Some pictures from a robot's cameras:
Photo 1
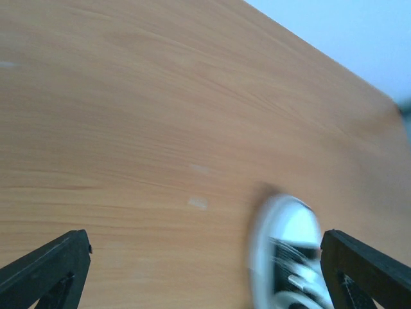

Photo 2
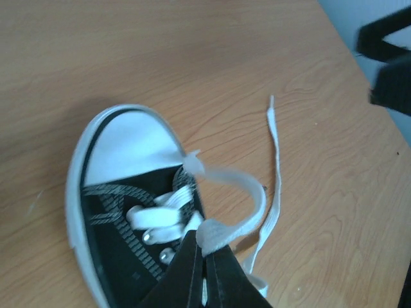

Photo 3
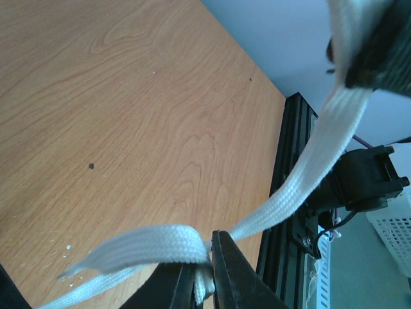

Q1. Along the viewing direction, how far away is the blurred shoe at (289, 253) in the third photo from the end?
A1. 266 mm.

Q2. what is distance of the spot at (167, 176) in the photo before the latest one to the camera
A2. Estimated at 169 mm.

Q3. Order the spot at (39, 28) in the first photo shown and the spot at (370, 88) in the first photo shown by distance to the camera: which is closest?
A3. Looks like the spot at (39, 28) in the first photo shown.

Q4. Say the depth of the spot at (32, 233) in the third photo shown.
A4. The depth is 187 mm.

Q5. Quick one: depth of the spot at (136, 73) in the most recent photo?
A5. Around 318 mm.

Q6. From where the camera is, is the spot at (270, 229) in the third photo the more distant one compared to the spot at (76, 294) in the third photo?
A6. yes

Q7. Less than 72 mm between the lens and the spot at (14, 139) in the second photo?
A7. no

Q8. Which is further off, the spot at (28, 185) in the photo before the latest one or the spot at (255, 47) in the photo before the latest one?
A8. That would be the spot at (255, 47) in the photo before the latest one.

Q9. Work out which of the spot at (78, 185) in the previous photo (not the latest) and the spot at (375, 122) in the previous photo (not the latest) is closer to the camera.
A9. Closer: the spot at (78, 185) in the previous photo (not the latest)

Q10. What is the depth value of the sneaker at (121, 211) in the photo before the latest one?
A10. Roughly 152 mm from the viewpoint.

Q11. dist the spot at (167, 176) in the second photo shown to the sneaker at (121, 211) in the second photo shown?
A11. 37 mm

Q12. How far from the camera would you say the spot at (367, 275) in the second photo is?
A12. About 313 mm.

